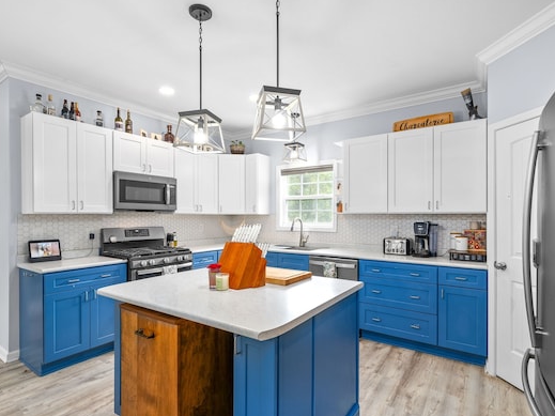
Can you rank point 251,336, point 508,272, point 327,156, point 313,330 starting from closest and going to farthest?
point 251,336 → point 313,330 → point 508,272 → point 327,156

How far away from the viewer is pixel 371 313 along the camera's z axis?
11.5 feet

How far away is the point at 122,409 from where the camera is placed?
1828mm

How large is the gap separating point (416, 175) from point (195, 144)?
8.23 ft

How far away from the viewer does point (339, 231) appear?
4.47 metres

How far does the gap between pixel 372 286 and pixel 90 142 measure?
340 centimetres

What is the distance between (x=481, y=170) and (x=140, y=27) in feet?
10.6

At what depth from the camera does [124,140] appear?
375 centimetres

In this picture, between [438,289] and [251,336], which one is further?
[438,289]

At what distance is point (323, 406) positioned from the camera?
1.71 meters

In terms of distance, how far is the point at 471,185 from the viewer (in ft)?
10.4

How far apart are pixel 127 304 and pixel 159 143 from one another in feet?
8.90

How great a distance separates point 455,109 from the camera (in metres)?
3.59

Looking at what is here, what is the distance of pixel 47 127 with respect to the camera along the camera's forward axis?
123 inches

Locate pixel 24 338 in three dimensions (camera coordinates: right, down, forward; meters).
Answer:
(-2.38, 1.23, 3.03)

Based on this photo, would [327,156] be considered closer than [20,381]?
No

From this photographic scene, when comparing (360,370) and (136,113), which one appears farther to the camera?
(136,113)

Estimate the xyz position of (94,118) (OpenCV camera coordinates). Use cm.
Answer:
(-211, -103, 377)

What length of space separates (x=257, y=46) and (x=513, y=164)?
7.50ft

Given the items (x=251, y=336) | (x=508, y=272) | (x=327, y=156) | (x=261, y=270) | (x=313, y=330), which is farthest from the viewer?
(x=327, y=156)

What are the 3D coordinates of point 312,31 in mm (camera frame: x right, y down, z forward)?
(274, -1355, 2491)

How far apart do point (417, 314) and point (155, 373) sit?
2.61 meters

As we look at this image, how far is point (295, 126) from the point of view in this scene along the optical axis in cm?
191
